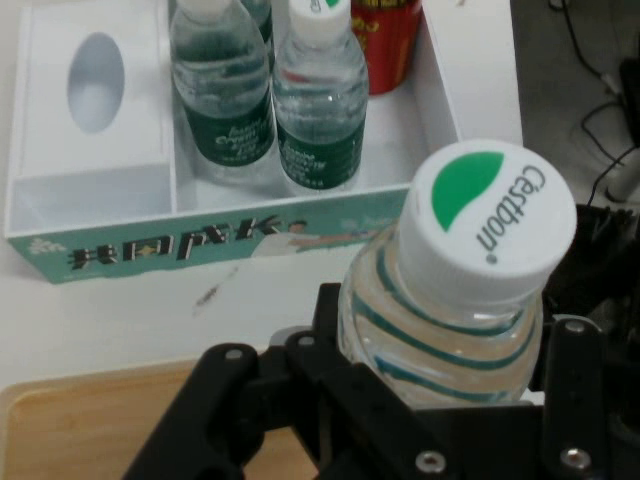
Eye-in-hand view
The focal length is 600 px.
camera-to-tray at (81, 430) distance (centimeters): 40.3
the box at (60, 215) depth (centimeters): 41.6
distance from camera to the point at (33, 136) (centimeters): 40.7
